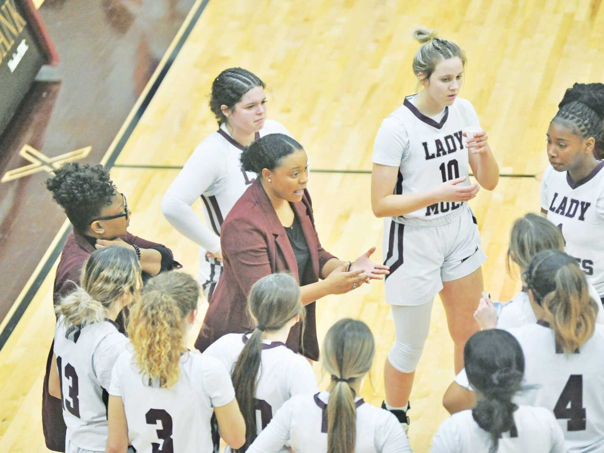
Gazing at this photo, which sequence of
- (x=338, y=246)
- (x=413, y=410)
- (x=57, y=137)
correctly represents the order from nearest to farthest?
(x=413, y=410)
(x=338, y=246)
(x=57, y=137)

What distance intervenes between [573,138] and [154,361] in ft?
7.04

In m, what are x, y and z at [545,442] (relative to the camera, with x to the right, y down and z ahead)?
(0.62, 0.55, 4.60)

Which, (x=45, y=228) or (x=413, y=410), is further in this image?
(x=45, y=228)

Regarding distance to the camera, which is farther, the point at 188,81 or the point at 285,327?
the point at 188,81

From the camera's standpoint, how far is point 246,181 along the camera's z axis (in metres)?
7.58

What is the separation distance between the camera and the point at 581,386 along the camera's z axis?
493cm

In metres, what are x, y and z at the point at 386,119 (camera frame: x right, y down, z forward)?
(0.33, -0.42, 7.03)

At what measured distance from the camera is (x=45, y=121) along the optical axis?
1280 centimetres

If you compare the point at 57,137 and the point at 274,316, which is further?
the point at 57,137

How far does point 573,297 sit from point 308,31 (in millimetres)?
9606

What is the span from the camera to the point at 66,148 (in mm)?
12374

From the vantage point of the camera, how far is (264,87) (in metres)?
7.71

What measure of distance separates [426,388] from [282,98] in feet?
15.8

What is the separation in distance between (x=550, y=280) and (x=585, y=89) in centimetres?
216

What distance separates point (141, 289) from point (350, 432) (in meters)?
1.16

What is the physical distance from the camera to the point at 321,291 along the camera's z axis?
626 centimetres

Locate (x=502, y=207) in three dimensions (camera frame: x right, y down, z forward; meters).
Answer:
(1.18, -0.11, 10.64)

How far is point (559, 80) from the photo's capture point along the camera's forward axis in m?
12.5

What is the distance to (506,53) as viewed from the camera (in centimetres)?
1321

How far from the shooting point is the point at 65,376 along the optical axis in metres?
5.71

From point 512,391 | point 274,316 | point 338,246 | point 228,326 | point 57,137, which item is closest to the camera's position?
point 512,391

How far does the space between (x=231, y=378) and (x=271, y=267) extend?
2.93 feet
